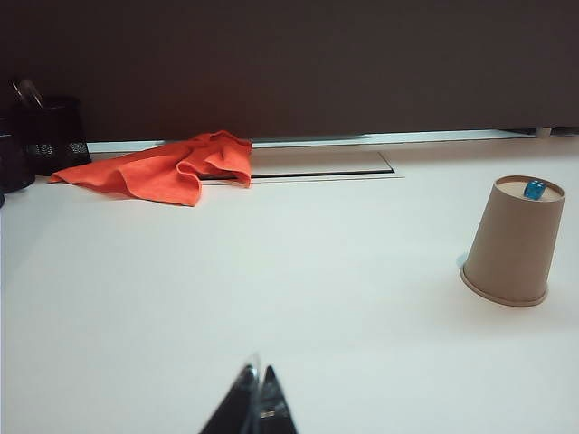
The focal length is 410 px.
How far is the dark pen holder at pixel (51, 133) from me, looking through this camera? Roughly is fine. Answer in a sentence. I'd estimate 23 inches.
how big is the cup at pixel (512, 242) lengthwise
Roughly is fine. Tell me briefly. 4 inches.
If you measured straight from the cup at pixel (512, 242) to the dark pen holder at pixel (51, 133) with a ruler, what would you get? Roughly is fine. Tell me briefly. Around 24 inches.
